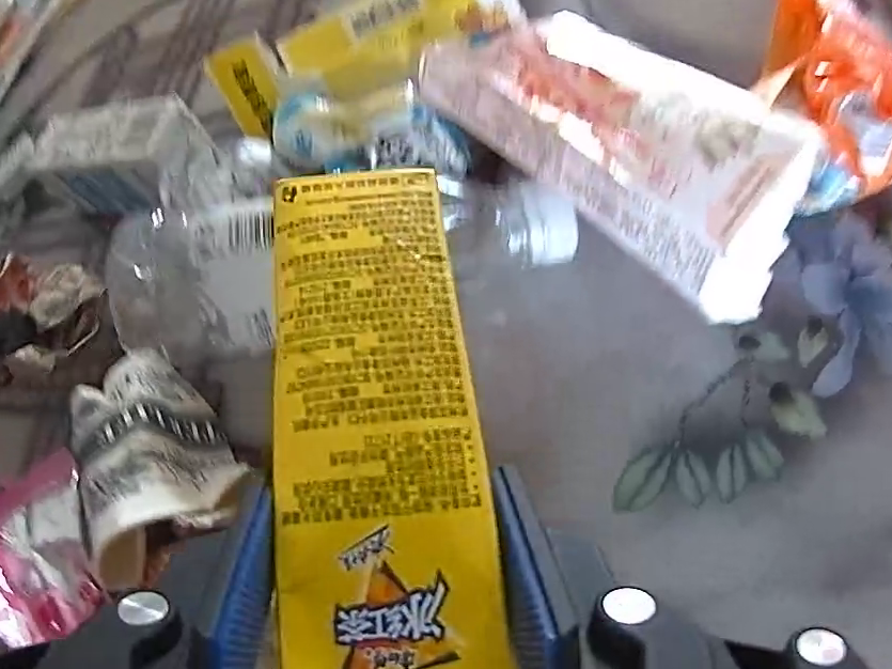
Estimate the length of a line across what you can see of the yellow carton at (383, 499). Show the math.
Real size ≈ 3.4 cm
Opposite edges: (276, 512), (489, 487)
Size in pixels = sqrt((489 - 276)^2 + (512 - 487)^2) = 214 px
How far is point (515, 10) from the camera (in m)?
0.28
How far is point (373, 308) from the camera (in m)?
0.12
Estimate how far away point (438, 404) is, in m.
0.11
